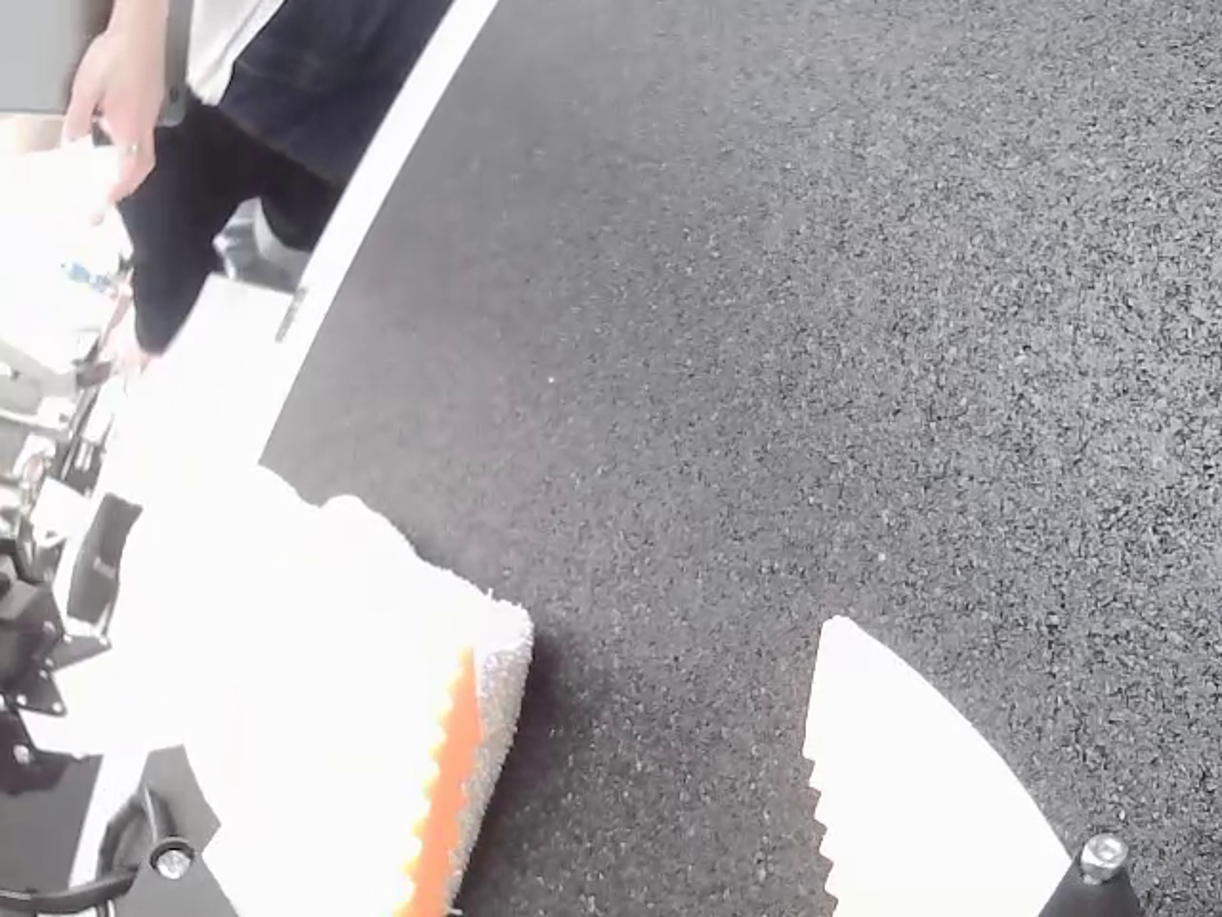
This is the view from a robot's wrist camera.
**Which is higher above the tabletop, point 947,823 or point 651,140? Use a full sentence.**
The one that's higher is point 947,823.

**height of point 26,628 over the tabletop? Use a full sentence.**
Relative to the tabletop, the height of point 26,628 is 12.9 cm.

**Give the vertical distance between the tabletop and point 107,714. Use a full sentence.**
Measured up from the tabletop, point 107,714 is at 9.5 cm.

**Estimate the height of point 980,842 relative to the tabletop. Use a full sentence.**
Measured up from the tabletop, point 980,842 is at 5.9 cm.

